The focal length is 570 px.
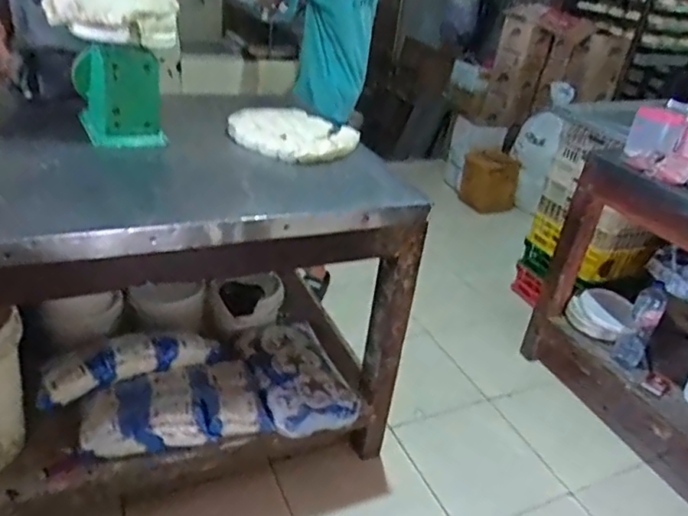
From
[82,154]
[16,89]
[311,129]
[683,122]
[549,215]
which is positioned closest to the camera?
[82,154]

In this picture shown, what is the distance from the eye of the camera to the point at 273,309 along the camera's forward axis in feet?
5.783

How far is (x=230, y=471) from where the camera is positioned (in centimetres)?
161.2

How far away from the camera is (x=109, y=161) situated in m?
1.326

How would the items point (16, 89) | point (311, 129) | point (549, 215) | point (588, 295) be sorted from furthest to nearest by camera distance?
point (549, 215) → point (588, 295) → point (16, 89) → point (311, 129)

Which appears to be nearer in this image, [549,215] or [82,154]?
[82,154]

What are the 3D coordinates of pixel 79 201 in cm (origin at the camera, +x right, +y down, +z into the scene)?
(-57.2, -12.1, 122.6)

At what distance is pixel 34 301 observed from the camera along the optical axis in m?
1.301

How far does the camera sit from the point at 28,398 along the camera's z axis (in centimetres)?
132.0

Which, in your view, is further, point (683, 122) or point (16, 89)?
point (683, 122)

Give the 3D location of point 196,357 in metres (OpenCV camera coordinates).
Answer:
(-0.401, 0.269, 1.541)

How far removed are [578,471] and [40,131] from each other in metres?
1.976

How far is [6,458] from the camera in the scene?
126.9 centimetres

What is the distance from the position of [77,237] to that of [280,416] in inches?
27.15

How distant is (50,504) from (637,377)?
1.772 meters

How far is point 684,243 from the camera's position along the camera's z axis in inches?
62.64

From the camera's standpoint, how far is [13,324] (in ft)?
3.973

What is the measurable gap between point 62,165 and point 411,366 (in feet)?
4.273

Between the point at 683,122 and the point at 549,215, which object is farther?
the point at 549,215

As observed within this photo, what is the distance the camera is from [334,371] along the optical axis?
62.76 inches

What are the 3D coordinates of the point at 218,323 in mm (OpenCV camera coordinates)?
(-376, 196, 1699)

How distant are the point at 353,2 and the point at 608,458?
5.896ft

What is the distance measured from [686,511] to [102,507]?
1617 mm
